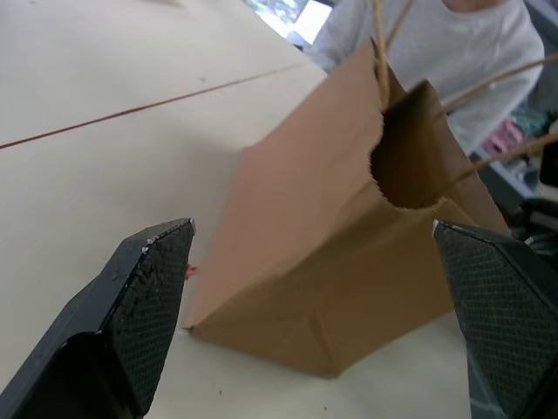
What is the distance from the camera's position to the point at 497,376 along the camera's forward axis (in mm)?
71

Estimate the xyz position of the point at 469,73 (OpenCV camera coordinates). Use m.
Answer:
(0.405, -0.289, 0.728)

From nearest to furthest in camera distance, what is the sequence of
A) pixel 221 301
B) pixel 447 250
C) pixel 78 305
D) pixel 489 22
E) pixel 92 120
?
pixel 78 305
pixel 447 250
pixel 221 301
pixel 92 120
pixel 489 22

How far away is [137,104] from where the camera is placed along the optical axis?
0.296 metres

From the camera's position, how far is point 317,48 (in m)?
0.863

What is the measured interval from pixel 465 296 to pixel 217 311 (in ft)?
0.412

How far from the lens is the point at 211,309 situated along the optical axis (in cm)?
18.1

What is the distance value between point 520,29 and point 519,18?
0.068 ft

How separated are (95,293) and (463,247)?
0.083 meters

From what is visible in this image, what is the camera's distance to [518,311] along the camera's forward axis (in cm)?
6.6

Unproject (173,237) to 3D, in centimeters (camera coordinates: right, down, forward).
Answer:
(-2.7, 0.7, 8.6)

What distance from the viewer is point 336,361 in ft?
0.715

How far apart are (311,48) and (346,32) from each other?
94 mm

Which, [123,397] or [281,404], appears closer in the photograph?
[123,397]

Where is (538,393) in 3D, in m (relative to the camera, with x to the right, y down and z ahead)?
(0.047, 0.034, 0.062)

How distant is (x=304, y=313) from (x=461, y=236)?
11.0 centimetres

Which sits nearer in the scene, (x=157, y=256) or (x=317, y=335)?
(x=157, y=256)

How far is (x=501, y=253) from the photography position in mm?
72

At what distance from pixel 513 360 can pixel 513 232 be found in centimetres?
18.2

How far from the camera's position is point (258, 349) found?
0.202m

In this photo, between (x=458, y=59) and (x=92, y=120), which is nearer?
(x=92, y=120)

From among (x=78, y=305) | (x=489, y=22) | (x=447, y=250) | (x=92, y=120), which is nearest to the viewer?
(x=78, y=305)

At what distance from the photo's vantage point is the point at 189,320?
19.5 cm
